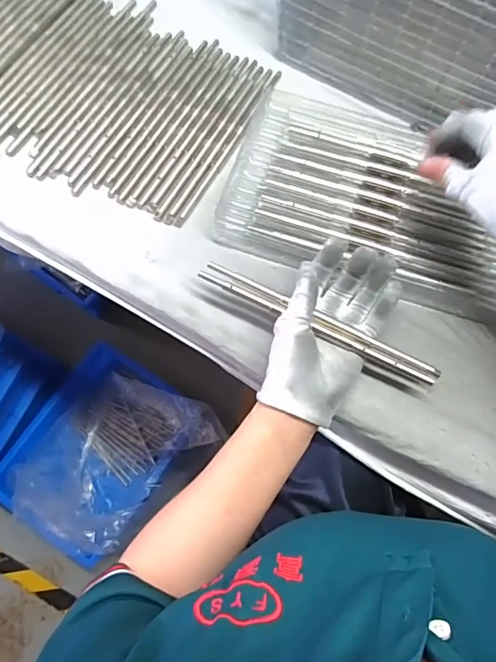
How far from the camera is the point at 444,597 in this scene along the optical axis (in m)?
0.220

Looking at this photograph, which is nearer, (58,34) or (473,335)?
(473,335)

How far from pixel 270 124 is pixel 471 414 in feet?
1.123

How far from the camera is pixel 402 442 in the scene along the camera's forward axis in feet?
1.200

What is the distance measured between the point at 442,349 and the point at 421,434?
0.280 feet

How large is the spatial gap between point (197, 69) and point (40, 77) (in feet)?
0.525

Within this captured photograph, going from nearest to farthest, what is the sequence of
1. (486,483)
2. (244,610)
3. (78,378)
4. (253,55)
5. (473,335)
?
(244,610), (486,483), (473,335), (253,55), (78,378)

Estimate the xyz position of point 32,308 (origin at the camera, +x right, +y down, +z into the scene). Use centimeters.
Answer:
(-48.9, -4.5, 104.8)

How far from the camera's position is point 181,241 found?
0.435m

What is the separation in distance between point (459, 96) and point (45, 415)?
0.977 metres

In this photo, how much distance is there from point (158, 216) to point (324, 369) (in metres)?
0.221

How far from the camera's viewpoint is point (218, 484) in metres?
0.352

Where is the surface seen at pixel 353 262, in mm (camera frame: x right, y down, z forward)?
(86, -54, 359)

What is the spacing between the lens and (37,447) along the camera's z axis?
3.340ft

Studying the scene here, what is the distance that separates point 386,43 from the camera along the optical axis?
439mm

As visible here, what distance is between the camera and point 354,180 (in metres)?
0.436

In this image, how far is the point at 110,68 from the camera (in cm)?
50.0

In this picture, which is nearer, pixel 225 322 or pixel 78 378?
pixel 225 322

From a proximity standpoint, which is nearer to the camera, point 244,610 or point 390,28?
point 244,610

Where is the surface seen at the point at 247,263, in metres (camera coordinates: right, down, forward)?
(0.000, -0.062, 0.432)

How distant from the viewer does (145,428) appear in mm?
1060

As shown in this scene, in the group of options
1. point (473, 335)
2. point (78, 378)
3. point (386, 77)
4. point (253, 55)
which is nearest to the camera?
point (473, 335)

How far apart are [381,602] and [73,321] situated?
973 mm
